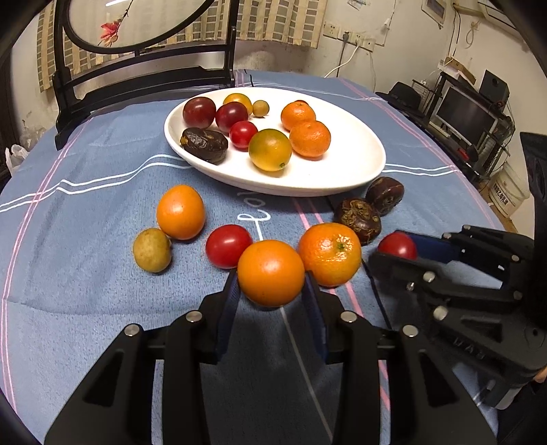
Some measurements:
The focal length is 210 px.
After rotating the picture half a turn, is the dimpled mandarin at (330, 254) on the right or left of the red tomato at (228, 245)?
left
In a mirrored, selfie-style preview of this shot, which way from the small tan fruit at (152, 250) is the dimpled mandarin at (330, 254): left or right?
left
